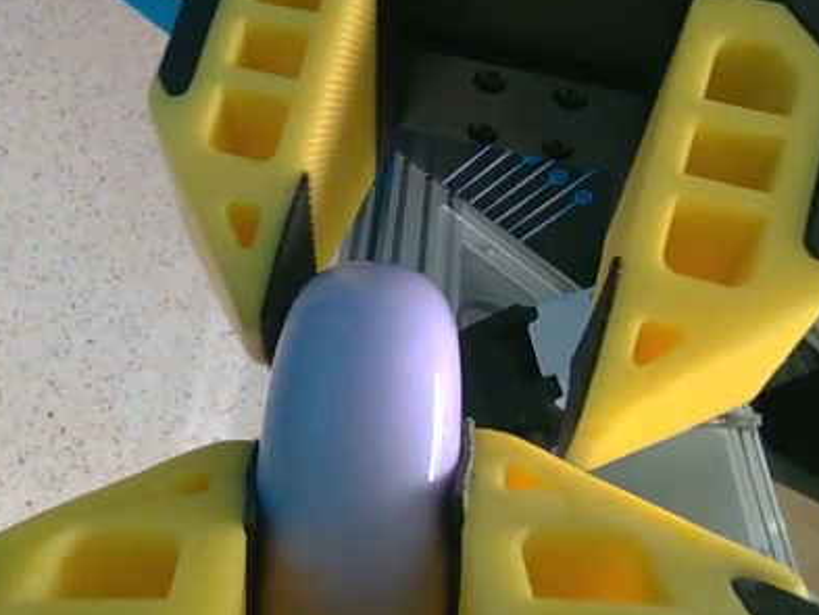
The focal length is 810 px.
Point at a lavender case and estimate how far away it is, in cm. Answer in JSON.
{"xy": [359, 388], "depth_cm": 7.6}
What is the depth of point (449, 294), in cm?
71.1
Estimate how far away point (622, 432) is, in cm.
9.8
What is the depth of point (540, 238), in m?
0.835
